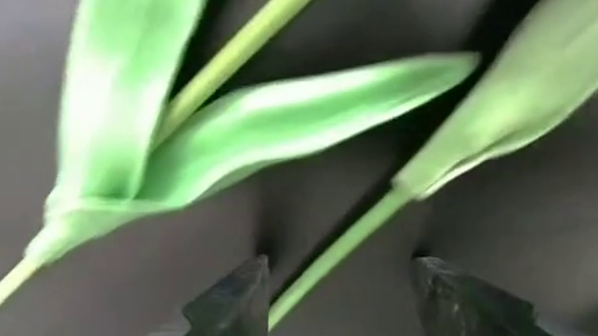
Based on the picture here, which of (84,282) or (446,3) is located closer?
(446,3)

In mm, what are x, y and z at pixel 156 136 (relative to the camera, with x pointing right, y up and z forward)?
(-30, 7, 95)

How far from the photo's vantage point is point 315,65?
0.296 feet

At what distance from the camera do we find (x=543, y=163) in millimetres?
91

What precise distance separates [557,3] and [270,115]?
0.181 feet

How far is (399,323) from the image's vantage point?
11.3 centimetres

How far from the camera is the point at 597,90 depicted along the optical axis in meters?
0.084

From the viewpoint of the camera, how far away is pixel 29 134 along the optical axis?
101mm

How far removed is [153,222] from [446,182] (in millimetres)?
69

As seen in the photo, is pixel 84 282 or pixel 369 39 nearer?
pixel 369 39

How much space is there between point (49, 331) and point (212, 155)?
80 millimetres

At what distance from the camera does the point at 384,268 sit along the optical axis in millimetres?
107

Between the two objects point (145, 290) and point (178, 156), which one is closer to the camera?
point (178, 156)

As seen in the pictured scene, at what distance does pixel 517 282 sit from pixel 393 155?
0.045m

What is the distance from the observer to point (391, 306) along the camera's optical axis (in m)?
0.111

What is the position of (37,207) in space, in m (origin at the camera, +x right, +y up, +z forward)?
(-0.065, -0.010, 0.109)

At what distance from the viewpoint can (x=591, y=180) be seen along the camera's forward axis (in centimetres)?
9.0

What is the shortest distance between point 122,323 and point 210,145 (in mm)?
65

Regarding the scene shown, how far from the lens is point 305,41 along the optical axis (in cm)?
8.8

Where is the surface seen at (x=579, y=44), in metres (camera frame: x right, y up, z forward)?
(0.049, 0.022, 0.076)

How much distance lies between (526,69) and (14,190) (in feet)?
0.381
